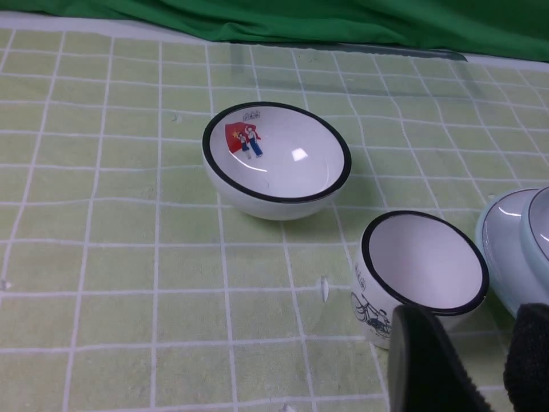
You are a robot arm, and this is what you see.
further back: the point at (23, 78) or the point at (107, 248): point at (23, 78)
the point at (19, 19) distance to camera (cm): 52.4
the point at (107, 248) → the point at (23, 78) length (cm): 20.8
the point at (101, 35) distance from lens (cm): 52.9
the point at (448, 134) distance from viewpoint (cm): 51.3
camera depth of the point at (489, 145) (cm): 51.3
